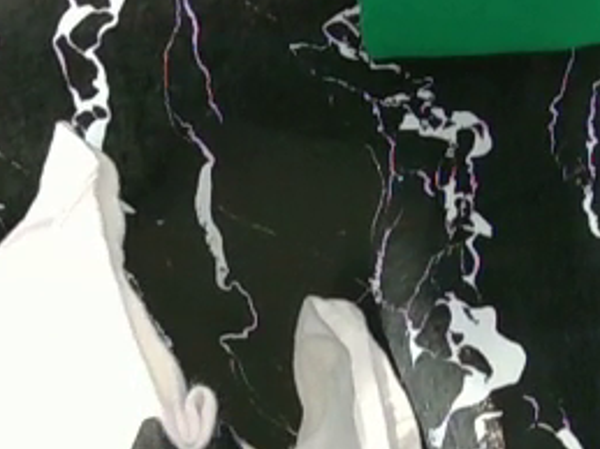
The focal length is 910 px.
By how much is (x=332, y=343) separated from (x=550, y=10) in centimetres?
13.6

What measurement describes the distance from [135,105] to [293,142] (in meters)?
0.062

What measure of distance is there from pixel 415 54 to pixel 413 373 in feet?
0.380

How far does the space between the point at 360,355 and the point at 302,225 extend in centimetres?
5.3

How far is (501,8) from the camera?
0.289 m

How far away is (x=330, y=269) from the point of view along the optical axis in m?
0.340

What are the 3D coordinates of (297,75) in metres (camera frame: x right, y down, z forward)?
(-0.002, -0.052, 0.332)

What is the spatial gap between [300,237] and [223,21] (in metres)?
0.082

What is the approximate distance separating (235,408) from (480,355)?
96mm

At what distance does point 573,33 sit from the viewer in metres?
0.294

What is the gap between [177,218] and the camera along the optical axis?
13.71 inches

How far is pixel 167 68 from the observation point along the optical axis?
0.341 meters

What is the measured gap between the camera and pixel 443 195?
32.9 centimetres

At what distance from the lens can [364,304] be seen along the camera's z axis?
34.0 centimetres

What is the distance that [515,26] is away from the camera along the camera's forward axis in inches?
11.50

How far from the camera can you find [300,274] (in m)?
0.343

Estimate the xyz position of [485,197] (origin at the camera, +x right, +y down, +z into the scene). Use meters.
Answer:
(0.063, -0.008, 0.326)

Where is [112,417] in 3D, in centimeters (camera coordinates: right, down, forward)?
(-8.1, 8.3, 37.9)
